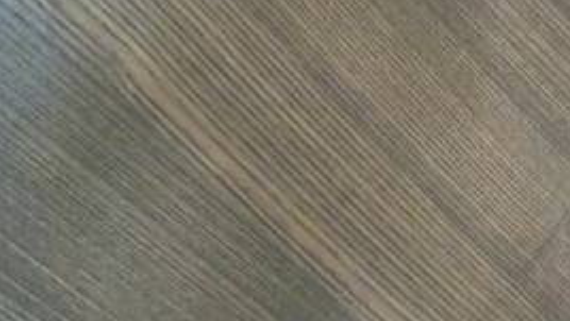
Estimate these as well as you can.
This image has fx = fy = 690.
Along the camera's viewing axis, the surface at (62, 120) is 21 cm out.
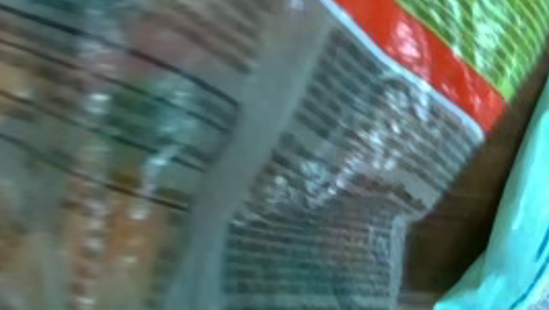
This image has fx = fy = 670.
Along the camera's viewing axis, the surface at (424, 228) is 18 cm out.
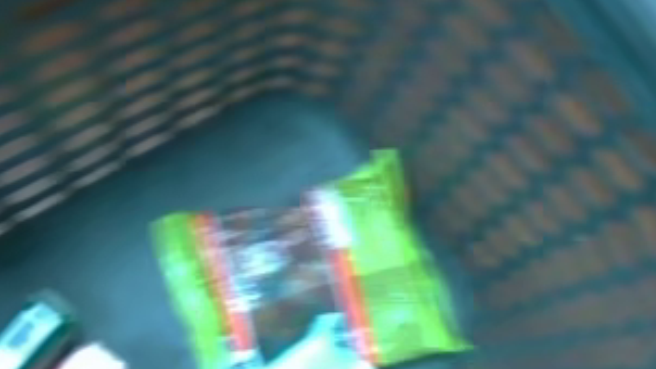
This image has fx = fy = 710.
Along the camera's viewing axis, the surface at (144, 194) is 47 cm out.
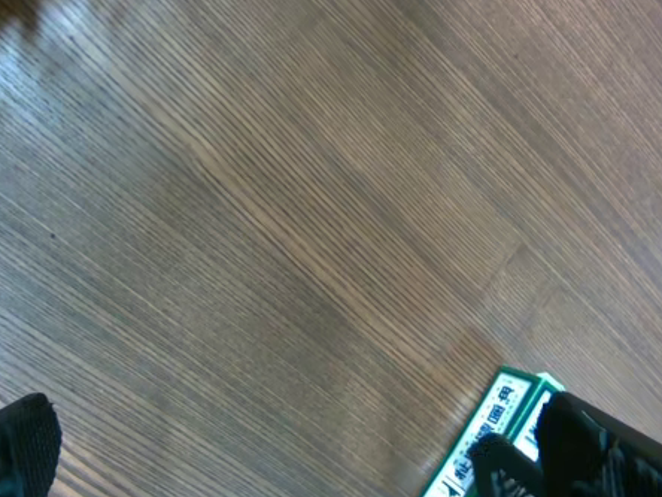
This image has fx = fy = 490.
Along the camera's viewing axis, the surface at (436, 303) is 26 cm out.
